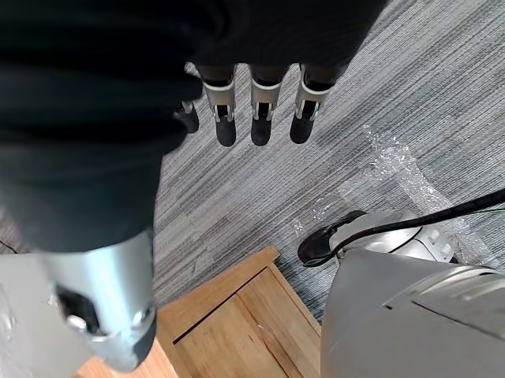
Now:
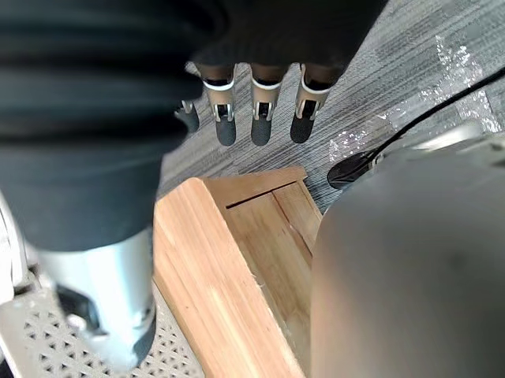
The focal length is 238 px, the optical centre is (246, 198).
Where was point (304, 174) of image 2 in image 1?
[276, 254]
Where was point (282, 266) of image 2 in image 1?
out of view
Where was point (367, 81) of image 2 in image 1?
[314, 166]
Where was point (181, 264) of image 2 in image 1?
out of view
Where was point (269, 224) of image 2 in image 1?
[232, 338]
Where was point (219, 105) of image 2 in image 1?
on the gripper
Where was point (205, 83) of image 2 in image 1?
on the gripper
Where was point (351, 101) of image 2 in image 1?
[304, 183]
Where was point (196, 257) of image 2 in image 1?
out of view
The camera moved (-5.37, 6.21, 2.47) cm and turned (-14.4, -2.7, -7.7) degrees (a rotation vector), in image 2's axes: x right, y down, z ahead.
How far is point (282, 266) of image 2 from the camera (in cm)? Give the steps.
Match in image 1: out of view, so can't triangulate
Depth ≈ 30.8 cm
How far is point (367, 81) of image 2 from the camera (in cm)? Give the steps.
Match in image 1: (314, 166)
Lens distortion: small
With the camera's turn undone = (314, 166) rotated by (14.4, 2.7, 7.7) degrees = (339, 112)
Disparity in y = 112 - 81 = 31 px
Pixels from centre = 112 - 198 = -86 px
Depth = (focal length · move down - pixels from centre · move ahead) / disparity = (238 · 6.21 - (-86) · 2.47) / 31 = (1477.98 - (-212.42)) / 31 = 1690.4 / 31 = 54.5 cm
